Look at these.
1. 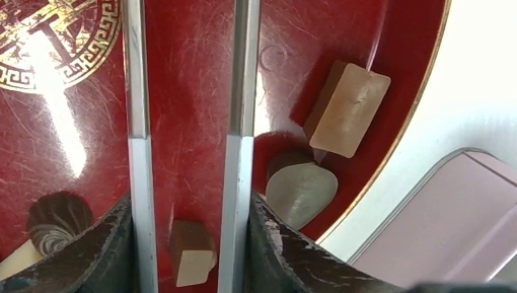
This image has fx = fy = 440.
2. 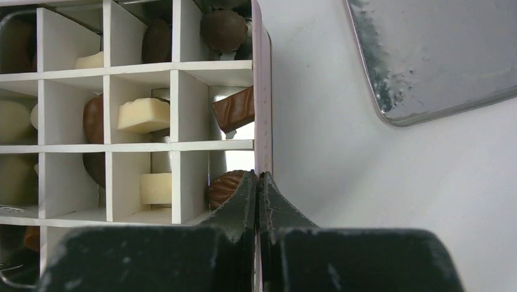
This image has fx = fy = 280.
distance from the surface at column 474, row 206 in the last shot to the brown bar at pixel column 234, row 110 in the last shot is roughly 23.8 cm
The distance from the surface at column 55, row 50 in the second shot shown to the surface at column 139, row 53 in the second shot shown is 4.9 cm.
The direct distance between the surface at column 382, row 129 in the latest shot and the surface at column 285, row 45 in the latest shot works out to 11.4 cm.
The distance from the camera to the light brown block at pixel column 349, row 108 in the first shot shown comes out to 18.0 cm.
